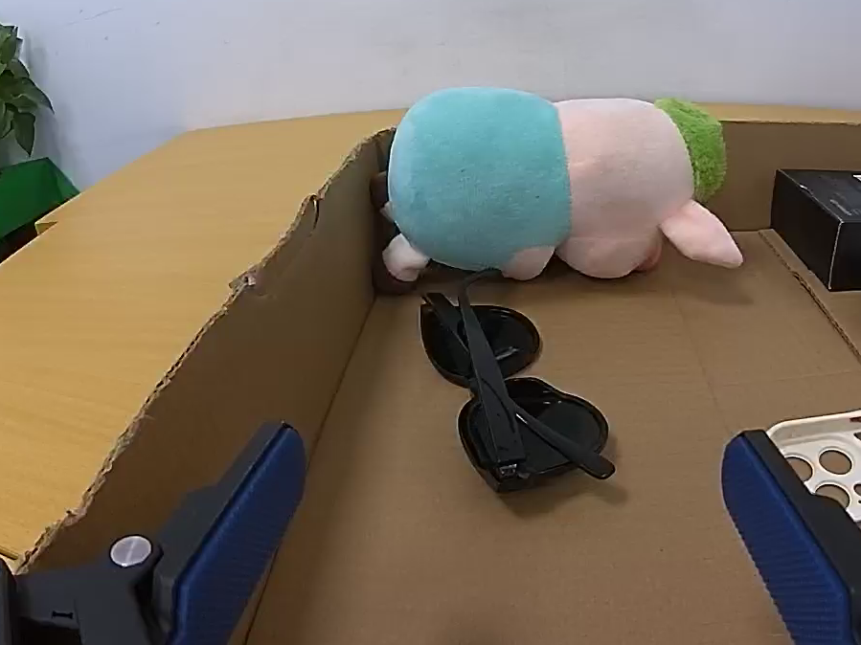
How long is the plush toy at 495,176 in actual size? My estimate is 0.179 m.
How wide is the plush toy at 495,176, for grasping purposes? Maybe 0.083 m.
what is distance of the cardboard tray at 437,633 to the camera Its depth is about 0.150 m.
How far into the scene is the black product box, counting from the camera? Roughly 0.292 m from the viewpoint.
